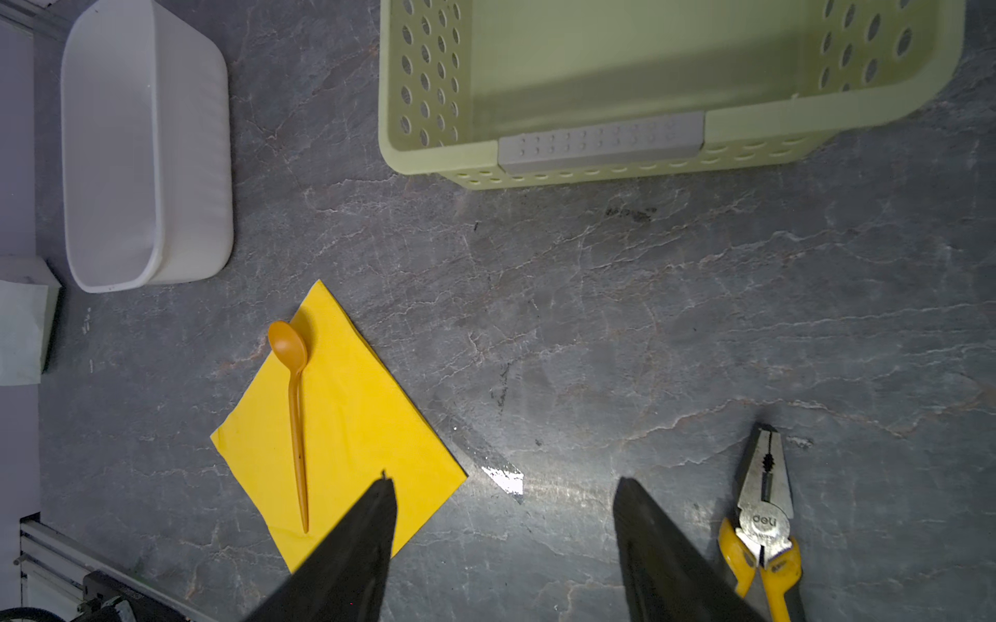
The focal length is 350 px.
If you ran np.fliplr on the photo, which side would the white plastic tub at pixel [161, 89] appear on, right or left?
Right
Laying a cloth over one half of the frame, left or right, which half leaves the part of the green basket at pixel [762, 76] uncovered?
Left
